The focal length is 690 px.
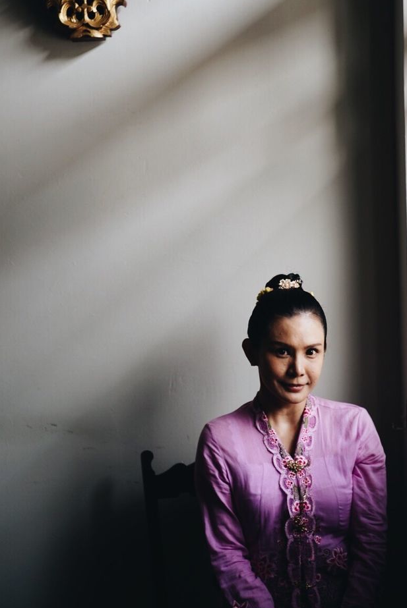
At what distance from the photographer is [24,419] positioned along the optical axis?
1962 mm

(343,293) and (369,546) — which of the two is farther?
(343,293)

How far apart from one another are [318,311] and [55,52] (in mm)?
1041

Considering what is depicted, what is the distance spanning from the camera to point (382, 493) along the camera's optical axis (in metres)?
1.57

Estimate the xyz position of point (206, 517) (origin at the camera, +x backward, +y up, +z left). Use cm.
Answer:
(-154, -47, -1)

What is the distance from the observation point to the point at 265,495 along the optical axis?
152 centimetres

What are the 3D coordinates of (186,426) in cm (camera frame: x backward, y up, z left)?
(-193, -34, 5)

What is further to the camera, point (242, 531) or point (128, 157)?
point (128, 157)

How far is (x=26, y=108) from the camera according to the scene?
6.24 ft

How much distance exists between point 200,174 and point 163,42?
38 cm

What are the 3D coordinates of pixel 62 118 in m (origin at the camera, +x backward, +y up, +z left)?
(-1.89, 0.52, 0.39)

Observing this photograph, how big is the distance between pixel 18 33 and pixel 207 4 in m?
0.53

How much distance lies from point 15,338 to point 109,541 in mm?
618

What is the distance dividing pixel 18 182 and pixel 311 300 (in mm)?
915

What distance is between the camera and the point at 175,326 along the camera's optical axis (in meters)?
1.91

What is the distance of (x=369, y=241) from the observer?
72.6 inches

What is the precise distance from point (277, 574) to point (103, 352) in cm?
75

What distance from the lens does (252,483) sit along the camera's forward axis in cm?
152

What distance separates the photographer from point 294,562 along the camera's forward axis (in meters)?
1.51

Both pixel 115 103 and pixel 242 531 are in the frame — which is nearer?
pixel 242 531

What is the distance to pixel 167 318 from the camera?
6.25ft
